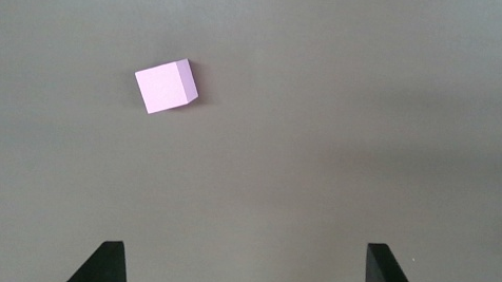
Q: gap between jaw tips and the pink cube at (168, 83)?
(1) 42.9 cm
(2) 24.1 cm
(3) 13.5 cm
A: 1
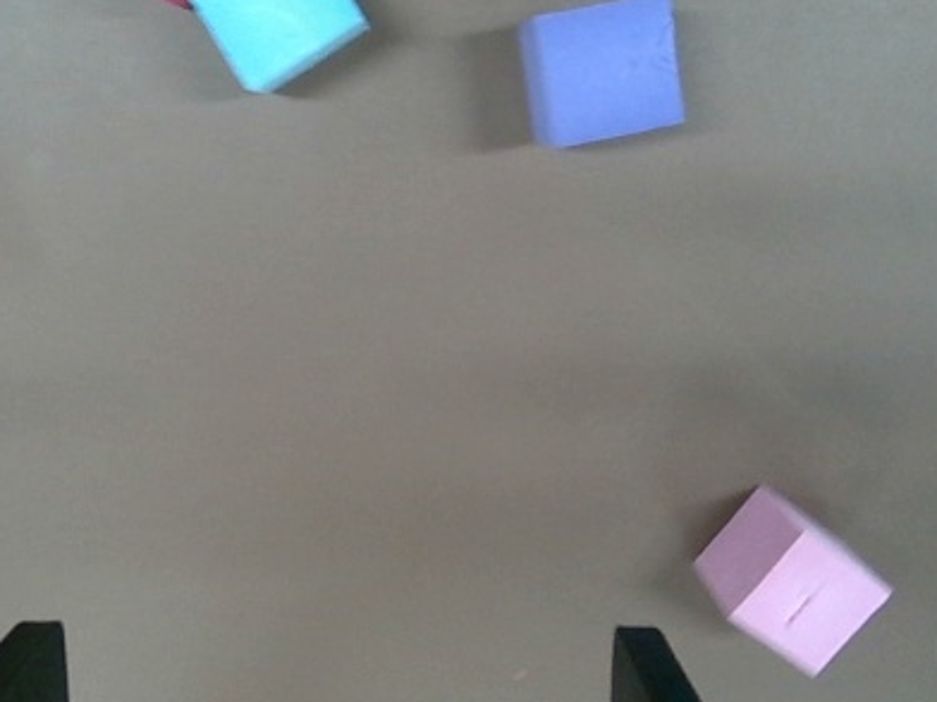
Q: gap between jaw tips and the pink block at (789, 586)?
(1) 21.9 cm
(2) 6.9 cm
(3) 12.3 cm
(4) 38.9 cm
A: 4
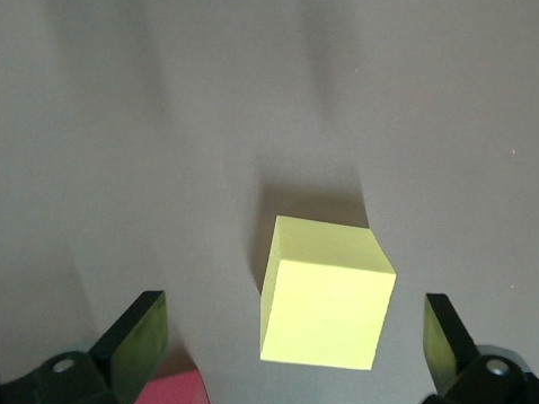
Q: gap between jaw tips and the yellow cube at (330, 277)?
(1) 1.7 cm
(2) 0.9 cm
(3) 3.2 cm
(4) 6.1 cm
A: 4
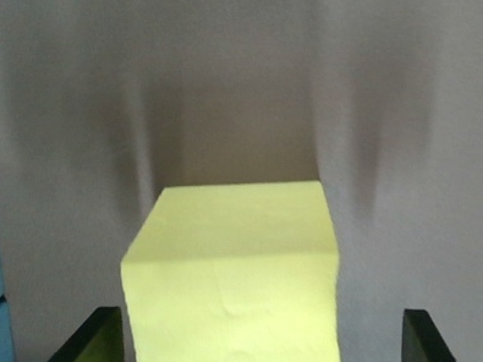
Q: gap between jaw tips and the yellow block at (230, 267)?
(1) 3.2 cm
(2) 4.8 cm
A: 2
